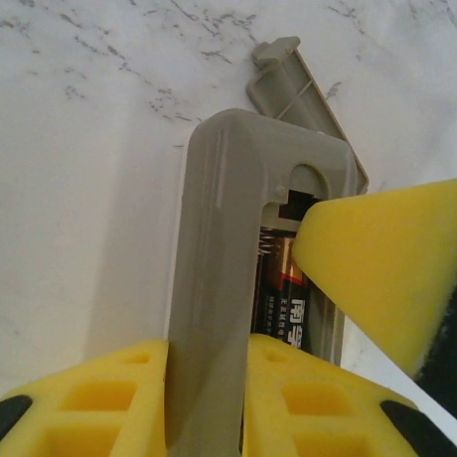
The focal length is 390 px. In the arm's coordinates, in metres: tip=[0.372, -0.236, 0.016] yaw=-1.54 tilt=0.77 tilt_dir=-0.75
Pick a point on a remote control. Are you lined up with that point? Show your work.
Remote control: pixel (213, 278)
Where the gripper would land if lowered vertically: (205, 358)
Offset right in the image: about -0.004 m
Offset up in the image: about 0.021 m
Image right, in the arm's axes = (cos(yaw), sin(yaw)) = (cos(-1.54), sin(-1.54)) = (0.031, -1.000)
Image up, in the arm's axes = (-sin(yaw), cos(yaw)) = (1.000, 0.031)
Move = offset right * image right + offset up * image up = -0.004 * (0.031, -1.000) + 0.021 * (1.000, 0.031) = (0.021, 0.005) m
New position = tip + move = (0.372, -0.236) + (0.021, 0.005) = (0.393, -0.231) m
Distance to move = sqrt(0.021^2 + 0.005^2) = 0.022 m
Lined up (within 0.02 m)? 0.022 >= 0.02, so no
